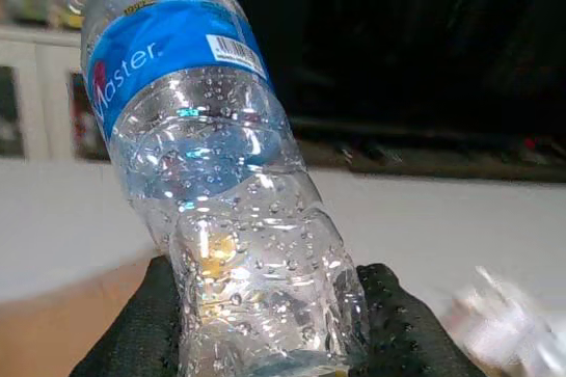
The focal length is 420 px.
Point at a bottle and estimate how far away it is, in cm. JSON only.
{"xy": [205, 153], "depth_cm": 10.2}
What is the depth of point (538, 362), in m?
0.342
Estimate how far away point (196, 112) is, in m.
0.105
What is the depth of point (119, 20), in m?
0.116
